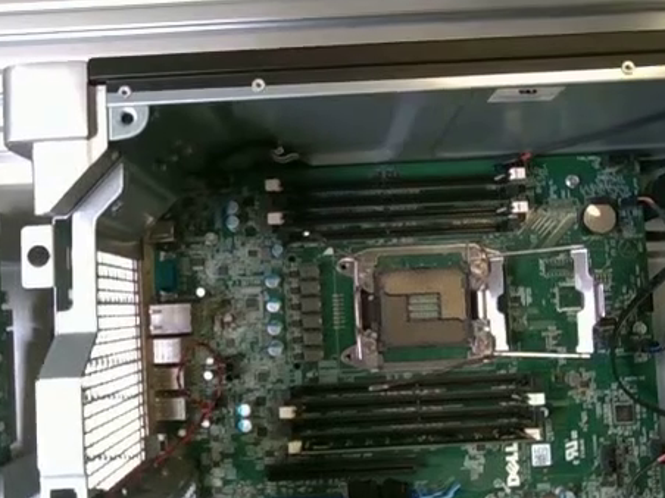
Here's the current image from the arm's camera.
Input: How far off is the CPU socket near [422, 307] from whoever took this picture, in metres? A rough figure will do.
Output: around 0.36 m
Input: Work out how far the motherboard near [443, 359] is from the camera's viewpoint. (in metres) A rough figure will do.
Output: around 0.35 m
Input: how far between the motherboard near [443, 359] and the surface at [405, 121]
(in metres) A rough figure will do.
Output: around 0.15 m
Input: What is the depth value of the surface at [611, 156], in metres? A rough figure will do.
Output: around 0.37 m
